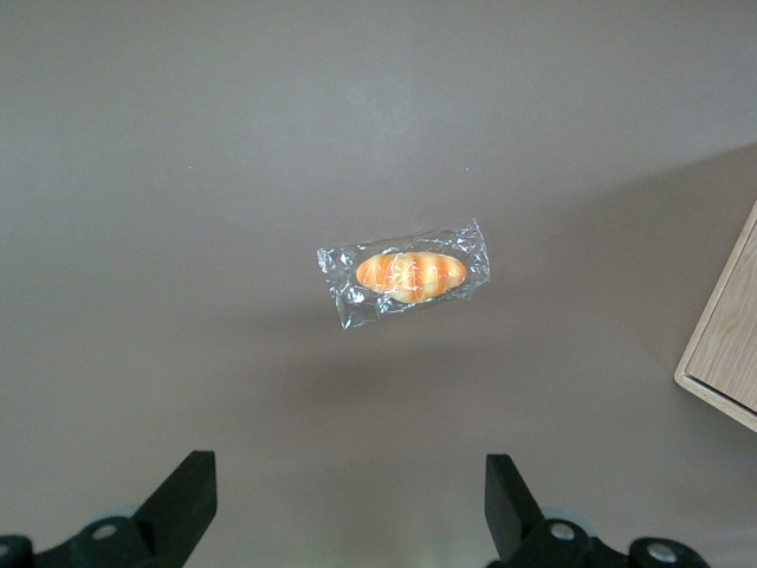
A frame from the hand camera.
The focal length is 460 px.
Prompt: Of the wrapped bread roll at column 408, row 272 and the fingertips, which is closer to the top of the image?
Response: The wrapped bread roll at column 408, row 272 is nearer the top of the image than the fingertips.

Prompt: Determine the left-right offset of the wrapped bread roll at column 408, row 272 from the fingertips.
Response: Something like 1.8 inches right.

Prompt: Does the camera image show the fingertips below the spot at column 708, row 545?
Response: No.

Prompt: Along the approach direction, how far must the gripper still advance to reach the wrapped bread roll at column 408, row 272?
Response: The wrapped bread roll at column 408, row 272 is 15.8 inches ahead.

